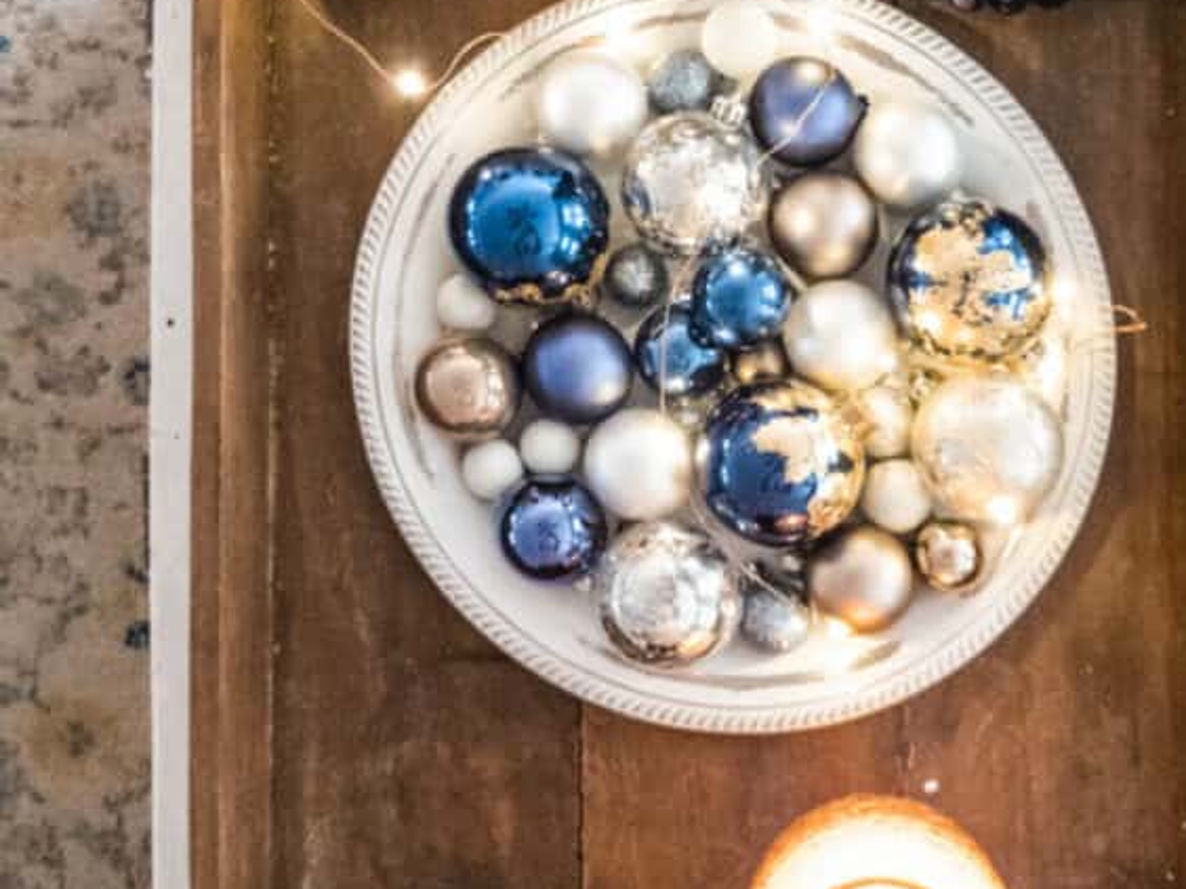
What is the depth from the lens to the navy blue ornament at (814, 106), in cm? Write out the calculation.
Opposite edges: (747, 112), (865, 112)
Physical span across the line of sight: about 5.0 cm
Apparent span = 865 - 747 = 118 px
Focal length: about 1780 px
Distance from the camera = focal length * physical span / apparent span = 1780 * 5.0 / 118 = 75.4 cm
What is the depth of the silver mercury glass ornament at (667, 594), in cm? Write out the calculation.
Opposite edges: (597, 594), (739, 594)
Physical span across the line of sight: about 6.0 cm
Apparent span = 739 - 597 = 142 px
Distance from the camera = focal length * physical span / apparent span = 1780 * 6.0 / 142 = 75.2 cm
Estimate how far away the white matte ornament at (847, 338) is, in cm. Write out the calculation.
Opposite edges: (840, 280), (840, 395)
Physical span across the line of sight: about 4.9 cm
Apparent span = 395 - 280 = 115 px
Distance from the camera = focal length * physical span / apparent span = 1780 * 4.9 / 115 = 75.8 cm
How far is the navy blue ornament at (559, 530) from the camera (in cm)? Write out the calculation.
Opposite edges: (499, 530), (607, 530)
Physical span across the line of sight: about 4.7 cm
Apparent span = 607 - 499 = 108 px
Distance from the camera = focal length * physical span / apparent span = 1780 * 4.7 / 108 = 77.5 cm
